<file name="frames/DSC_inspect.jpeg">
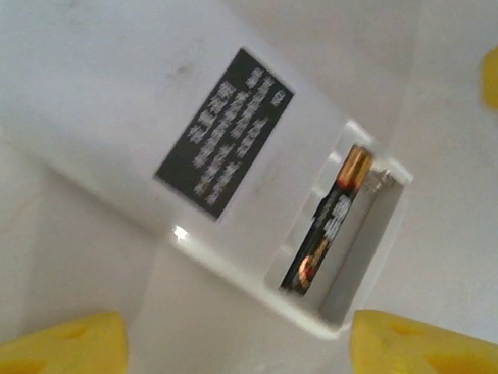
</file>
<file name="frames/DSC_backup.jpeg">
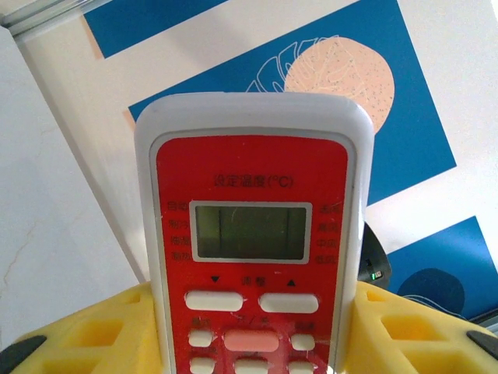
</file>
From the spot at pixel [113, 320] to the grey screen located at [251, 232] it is 1.5 inches.
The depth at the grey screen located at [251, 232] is 2.9 inches.
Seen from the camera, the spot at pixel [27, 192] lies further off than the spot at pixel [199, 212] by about 15.1 inches.
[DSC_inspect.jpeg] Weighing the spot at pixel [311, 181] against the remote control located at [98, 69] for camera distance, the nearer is the remote control located at [98, 69].
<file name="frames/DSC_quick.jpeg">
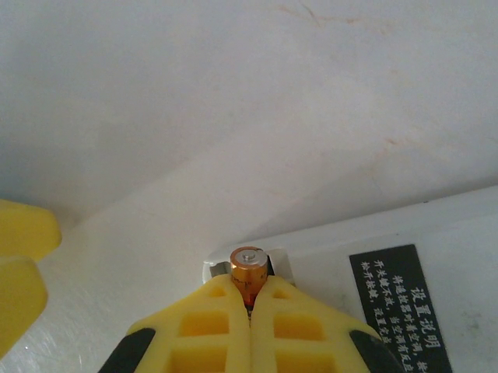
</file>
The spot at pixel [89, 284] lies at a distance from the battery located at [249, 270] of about 3.5 inches.
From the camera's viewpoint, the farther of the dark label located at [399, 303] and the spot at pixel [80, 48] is the spot at pixel [80, 48].
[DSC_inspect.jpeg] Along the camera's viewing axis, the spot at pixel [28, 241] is 3.4 inches out.
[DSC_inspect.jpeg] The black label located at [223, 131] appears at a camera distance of 3.5 inches.
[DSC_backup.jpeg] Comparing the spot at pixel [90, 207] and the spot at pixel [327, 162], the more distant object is the spot at pixel [90, 207].
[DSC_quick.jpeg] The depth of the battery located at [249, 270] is 3.2 inches.
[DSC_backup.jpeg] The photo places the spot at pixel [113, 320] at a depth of 2.8 inches.
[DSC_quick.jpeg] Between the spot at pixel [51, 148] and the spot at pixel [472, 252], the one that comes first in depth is the spot at pixel [472, 252].
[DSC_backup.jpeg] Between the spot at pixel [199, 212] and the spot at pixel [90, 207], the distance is 23.8 inches.
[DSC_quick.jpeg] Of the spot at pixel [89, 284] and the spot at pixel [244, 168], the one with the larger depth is the spot at pixel [89, 284].
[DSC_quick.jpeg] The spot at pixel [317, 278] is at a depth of 3.4 inches.
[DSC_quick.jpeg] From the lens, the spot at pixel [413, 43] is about 3.7 inches away.
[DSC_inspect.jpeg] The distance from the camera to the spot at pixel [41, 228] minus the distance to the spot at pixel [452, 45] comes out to -2.6 inches.
